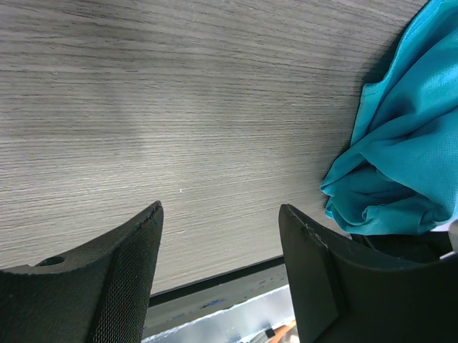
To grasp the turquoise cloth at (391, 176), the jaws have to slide right.
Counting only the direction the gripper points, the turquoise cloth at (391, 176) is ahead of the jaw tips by 2 in.
